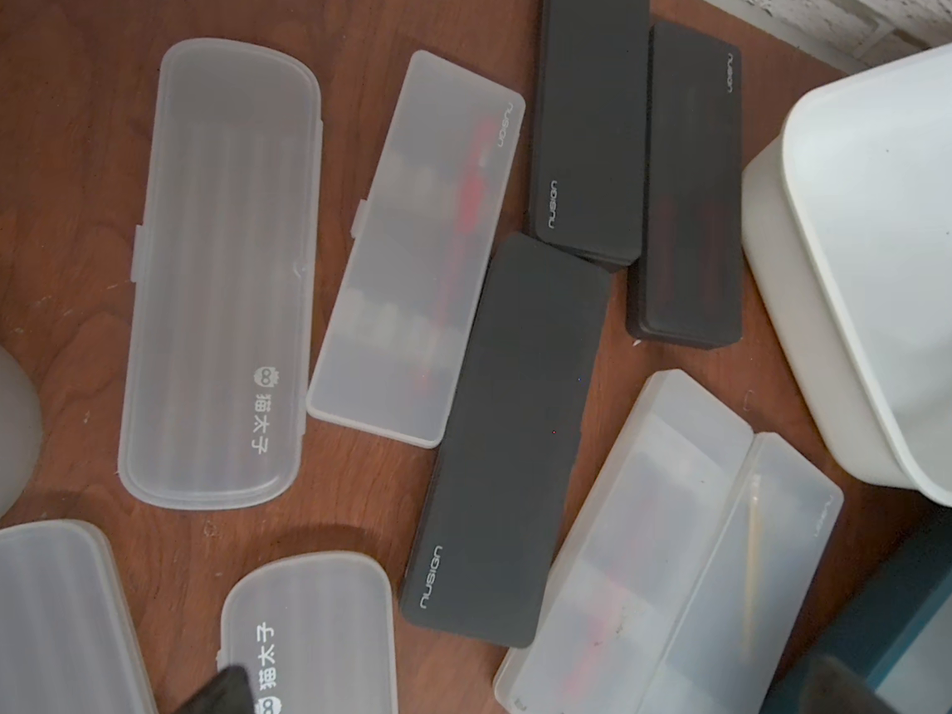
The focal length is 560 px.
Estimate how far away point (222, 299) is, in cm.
26.7
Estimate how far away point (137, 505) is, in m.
0.255
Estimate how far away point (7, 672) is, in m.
0.220
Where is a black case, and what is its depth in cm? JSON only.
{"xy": [510, 445], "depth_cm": 29.3}
